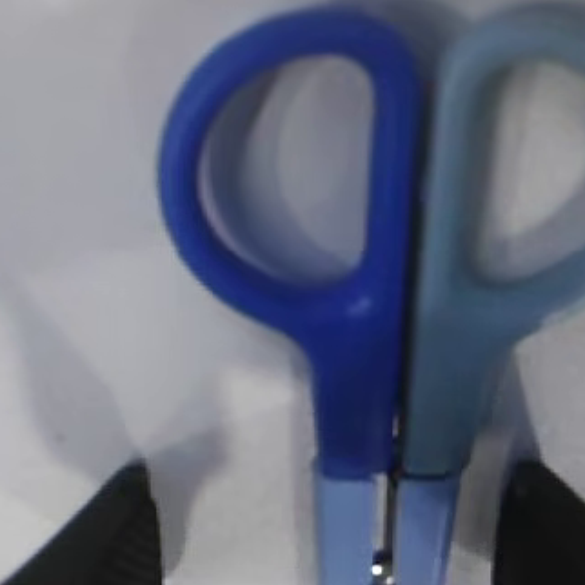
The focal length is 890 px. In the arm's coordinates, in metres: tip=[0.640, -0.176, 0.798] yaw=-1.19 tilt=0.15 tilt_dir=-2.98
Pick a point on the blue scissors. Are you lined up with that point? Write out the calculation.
Blue scissors: pixel (406, 393)
Spot straight below the gripper: (323, 491)
Error right in the image ≈ 0.009 m
Error up in the image ≈ 0.021 m
Image right, in the arm's axes = (cos(yaw), sin(yaw)) = (cos(-1.19), sin(-1.19)) = (0.372, -0.928)
Image up, in the arm's axes = (-sin(yaw), cos(yaw)) = (0.928, 0.372)
Move = error right × image right + error up × image up = 0.009 × (0.372, -0.928) + 0.021 × (0.928, 0.372) = (0.023, -0.001) m
New position = tip + move = (0.640, -0.176) + (0.023, -0.001) = (0.663, -0.177) m
Length of the move = √(0.023² + (-0.001)²) = 0.023 m
Lined up (within 0.02 m)? 0.023 ≥ 0.02, so no
